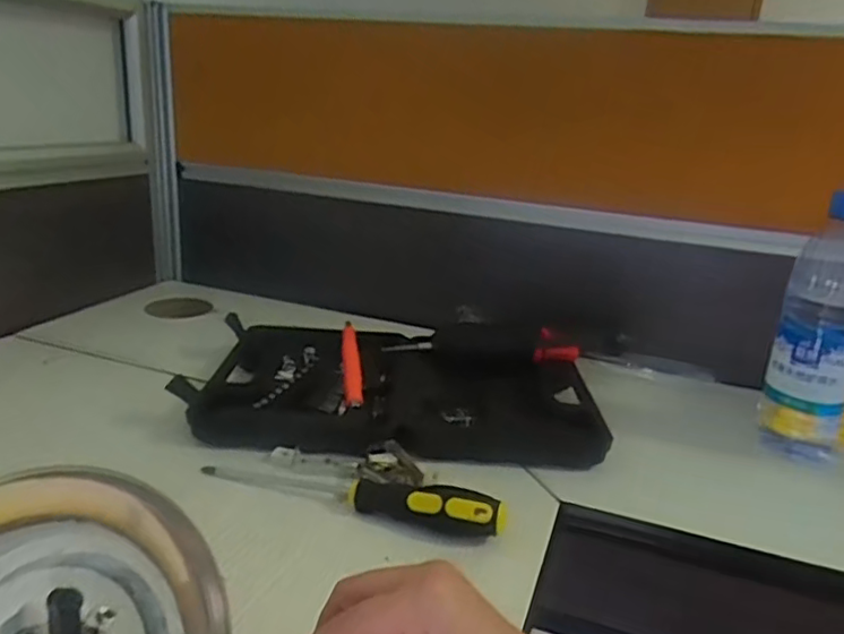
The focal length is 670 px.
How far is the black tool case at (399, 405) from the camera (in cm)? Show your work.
Edges: (165, 386), (602, 414)
Real span ≈ 40.1 cm
Span in the image = √((602 - 165)² + (414 - 386)²) = 438 px
Depth = focal length · real span / span in the image = 670 · 40.1 / 438 = 61.3 cm
